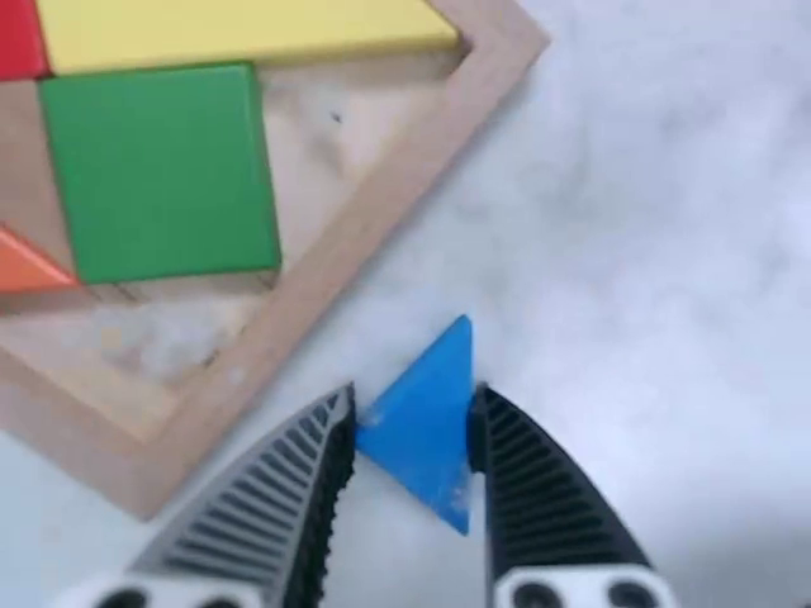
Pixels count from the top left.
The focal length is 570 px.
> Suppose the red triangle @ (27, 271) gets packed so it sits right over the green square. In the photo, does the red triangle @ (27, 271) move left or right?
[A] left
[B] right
B
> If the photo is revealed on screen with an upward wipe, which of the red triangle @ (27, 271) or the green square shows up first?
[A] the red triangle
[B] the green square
A
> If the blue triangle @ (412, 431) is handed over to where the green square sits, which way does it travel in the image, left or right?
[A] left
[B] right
A
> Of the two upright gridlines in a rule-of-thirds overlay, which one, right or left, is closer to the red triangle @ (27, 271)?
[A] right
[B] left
B
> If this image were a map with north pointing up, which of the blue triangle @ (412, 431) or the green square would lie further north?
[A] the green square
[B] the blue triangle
A
